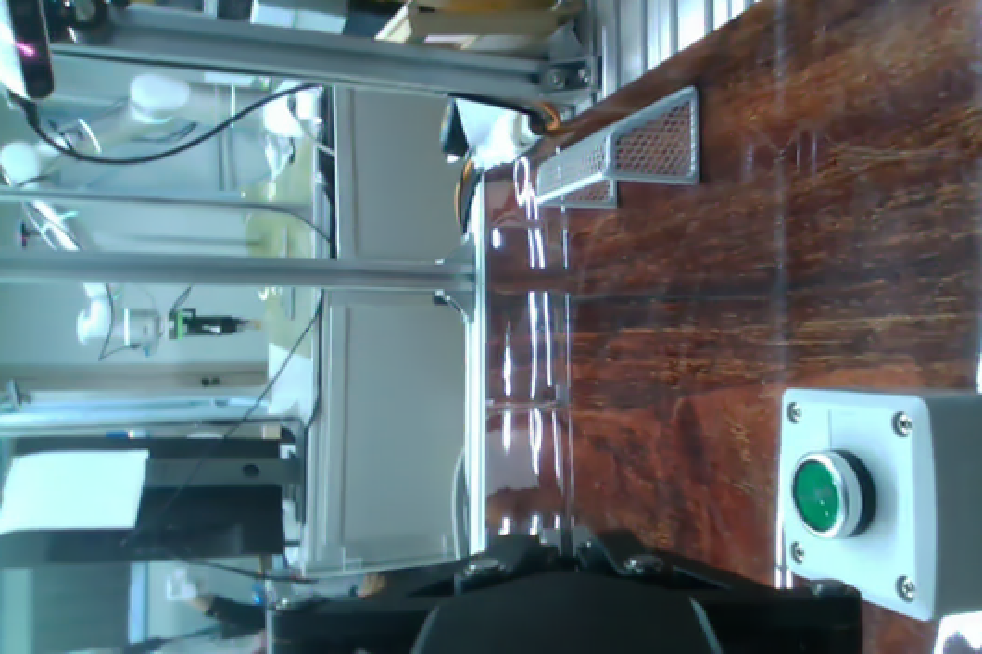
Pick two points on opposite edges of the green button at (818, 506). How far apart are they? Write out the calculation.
Physical size ≈ 2.4 cm
Endpoints: (809, 461), (824, 531)
Size in the image = sqrt((824 - 809)^2 + (531 - 461)^2) = 72 px
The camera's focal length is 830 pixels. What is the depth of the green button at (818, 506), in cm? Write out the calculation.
Distance from the camera = focal length * physical size / size in the image = 830 * 2.4 / 72 = 27.7 cm
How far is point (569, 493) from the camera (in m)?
0.673
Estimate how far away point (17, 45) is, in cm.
48.5
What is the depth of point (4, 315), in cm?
297.3
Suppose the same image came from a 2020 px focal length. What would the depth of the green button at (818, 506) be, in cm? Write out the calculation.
Distance from the camera = focal length * physical size / size in the image = 2020 * 2.4 / 72 = 67.3 cm
